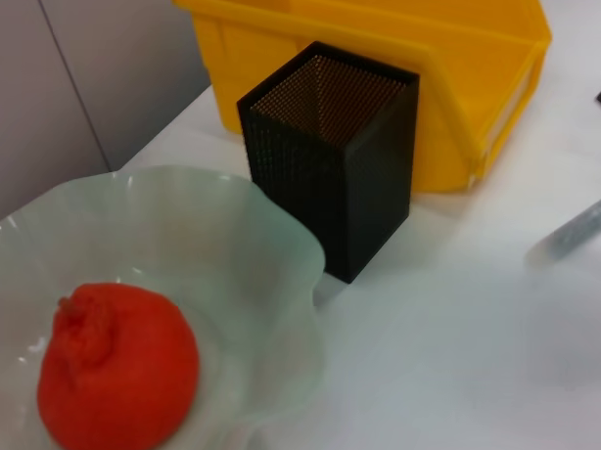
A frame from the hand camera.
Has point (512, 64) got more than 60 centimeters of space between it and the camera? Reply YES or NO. NO
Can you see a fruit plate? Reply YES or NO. YES
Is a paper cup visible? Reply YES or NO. NO
